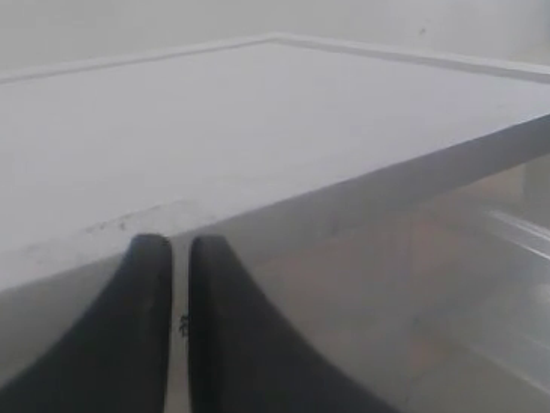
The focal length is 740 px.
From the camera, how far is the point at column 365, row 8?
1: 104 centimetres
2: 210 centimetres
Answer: 1
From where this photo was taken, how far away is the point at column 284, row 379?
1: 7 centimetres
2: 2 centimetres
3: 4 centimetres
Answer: 1
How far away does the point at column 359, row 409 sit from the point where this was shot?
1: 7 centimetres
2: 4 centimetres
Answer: 1
